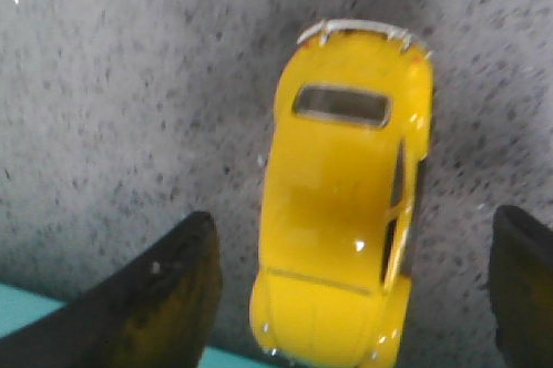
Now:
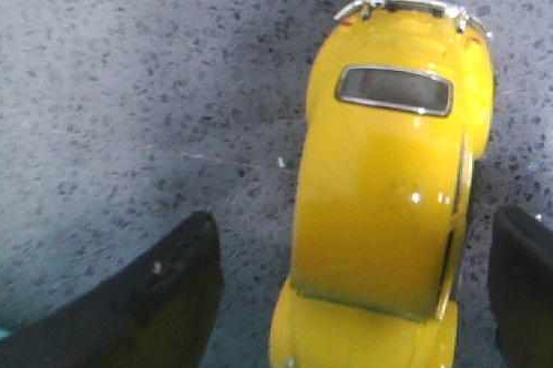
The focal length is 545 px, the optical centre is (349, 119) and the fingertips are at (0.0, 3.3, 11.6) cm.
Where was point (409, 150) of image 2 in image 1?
[353, 155]
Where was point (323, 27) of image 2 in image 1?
[291, 46]
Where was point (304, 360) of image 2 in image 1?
[276, 325]
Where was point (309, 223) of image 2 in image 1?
[274, 216]
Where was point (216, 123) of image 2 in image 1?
[204, 128]
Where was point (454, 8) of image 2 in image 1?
[398, 32]
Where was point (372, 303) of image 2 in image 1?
[329, 279]
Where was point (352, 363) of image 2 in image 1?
[316, 328]
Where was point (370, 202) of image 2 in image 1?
[322, 199]
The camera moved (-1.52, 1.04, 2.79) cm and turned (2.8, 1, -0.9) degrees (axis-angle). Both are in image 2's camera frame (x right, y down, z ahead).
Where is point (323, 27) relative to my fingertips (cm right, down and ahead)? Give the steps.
In image 1: (291, 46)
Lens distortion: small
Without the rotation = (291, 46) rotated by (-2.8, -1, 0.9) degrees = (283, 72)
Shift in y = 72 - 27 = 45 px
Pixels from centre = 72 - 119 = -47 px
Depth = (focal length · move down - pixels from centre · move ahead) / shift = (545 · 1.04 - (-47) · 2.79) / 45 = (566.8 - (-131.13)) / 45 = 697.93 / 45 = 15.5 cm
Right of the camera = (x - centre x) · depth / focal length = (323 - 349) · 15.5 / 545 = -0.7 cm
Down from the camera = (y - centre y) · depth / focal length = (27 - 119) · 15.5 / 545 = -2.6 cm
From the fingertips = (right, down, depth) - fingertips = (-0.7, -2.6, 15.5) - (0.0, 3.3, 11.6) = (-0.7, -5.9, 3.9) cm
If I closed now, would that point be between the fingertips? no
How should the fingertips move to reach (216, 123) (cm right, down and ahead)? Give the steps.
In image 1: (204, 128)
Lens distortion: small
Without the rotation = (204, 128) rotated by (-2.8, -1, 0.9) degrees = (193, 152)
Shift in y = 152 - 123 = 29 px
Pixels from centre = 152 - 119 = 33 px
Depth = (focal length · move down - pixels from centre · move ahead) / shift = (545 · 1.04 - 33 · 2.79) / 29 = (566.8 - 92.07) / 29 = 474.73 / 29 = 16.4 cm
Right of the camera = (x - centre x) · depth / focal length = (216 - 349) · 16.4 / 545 = -4.0 cm
Down from the camera = (y - centre y) · depth / focal length = (123 - 119) · 16.4 / 545 = 0.1 cm
From the fingertips = (right, down, depth) - fingertips = (-4.0, 0.1, 16.4) - (0.0, 3.3, 11.6) = (-4.0, -3.2, 4.8) cm
If I closed now, would that point be between the fingertips? no
